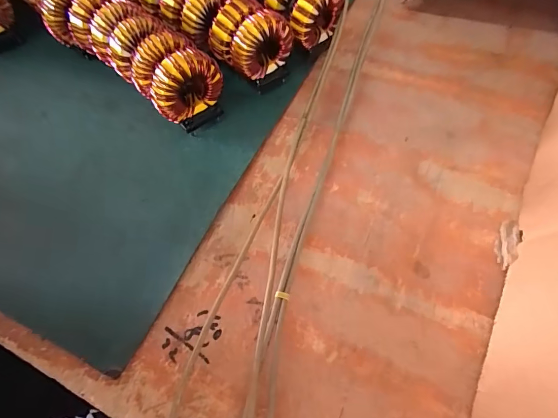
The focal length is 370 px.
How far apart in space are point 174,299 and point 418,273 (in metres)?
0.14

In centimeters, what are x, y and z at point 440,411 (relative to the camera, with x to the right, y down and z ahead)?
(7.8, 9.8, 17.7)

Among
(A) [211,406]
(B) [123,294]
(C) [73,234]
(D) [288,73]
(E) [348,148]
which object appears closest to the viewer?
(A) [211,406]

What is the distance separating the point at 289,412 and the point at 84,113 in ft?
0.87

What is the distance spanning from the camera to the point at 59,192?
0.820ft

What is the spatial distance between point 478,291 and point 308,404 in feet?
0.38

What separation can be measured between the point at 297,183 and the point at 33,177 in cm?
18.6

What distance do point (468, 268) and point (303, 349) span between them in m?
0.11

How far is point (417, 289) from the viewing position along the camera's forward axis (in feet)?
0.69

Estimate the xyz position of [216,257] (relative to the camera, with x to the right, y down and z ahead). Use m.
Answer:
(-0.039, 0.030, 0.227)

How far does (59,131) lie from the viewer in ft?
0.94

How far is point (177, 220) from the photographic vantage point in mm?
237

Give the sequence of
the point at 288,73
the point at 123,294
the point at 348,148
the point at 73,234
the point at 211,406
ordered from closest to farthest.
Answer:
1. the point at 211,406
2. the point at 123,294
3. the point at 73,234
4. the point at 348,148
5. the point at 288,73

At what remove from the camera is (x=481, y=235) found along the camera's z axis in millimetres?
226

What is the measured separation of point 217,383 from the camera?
0.620ft

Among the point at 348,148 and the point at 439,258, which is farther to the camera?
the point at 348,148

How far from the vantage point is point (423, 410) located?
0.582 ft

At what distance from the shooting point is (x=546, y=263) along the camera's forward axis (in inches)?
7.38

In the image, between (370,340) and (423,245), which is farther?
(423,245)

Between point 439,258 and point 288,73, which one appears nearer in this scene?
point 439,258

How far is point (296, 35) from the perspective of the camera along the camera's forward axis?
293mm

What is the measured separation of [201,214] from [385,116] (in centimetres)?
15.8

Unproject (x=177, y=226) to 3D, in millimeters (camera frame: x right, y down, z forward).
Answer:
(-65, 11, 235)
